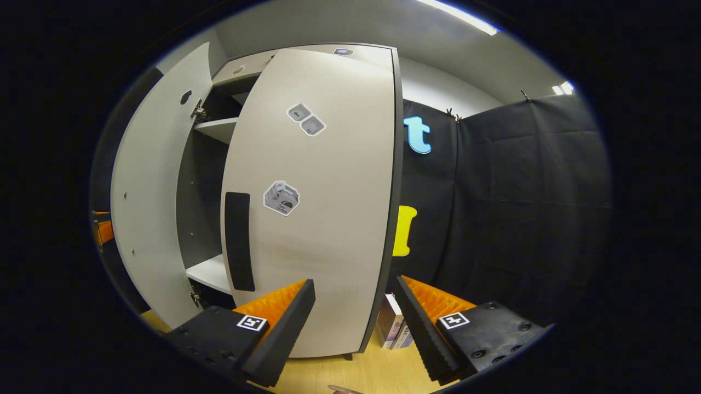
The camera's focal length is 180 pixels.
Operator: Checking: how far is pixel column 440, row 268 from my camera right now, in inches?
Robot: The depth is 39.7 in.
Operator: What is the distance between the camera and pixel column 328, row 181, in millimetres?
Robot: About 269 mm from the camera.
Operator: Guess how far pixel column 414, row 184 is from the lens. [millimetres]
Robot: Close to 972 mm.
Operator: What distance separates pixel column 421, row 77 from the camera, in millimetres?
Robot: Maybe 1010 mm.
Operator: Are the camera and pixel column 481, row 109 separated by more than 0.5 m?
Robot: yes
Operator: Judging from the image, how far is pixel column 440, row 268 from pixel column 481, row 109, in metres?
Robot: They're about 1.741 m apart.
